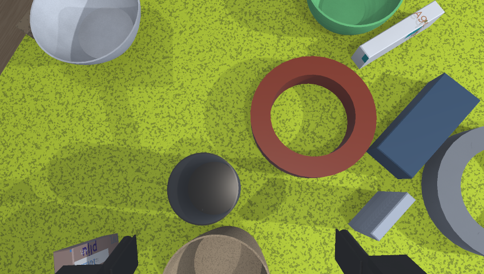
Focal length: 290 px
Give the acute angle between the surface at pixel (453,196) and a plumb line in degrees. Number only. 90
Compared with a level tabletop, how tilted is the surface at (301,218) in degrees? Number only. 0
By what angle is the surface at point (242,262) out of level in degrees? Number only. 0
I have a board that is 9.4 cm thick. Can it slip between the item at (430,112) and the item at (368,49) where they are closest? No.
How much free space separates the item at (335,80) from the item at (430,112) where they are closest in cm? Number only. 0.5
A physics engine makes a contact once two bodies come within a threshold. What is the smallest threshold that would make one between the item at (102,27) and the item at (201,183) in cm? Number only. 12.0
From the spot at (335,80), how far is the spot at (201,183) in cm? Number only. 15.7
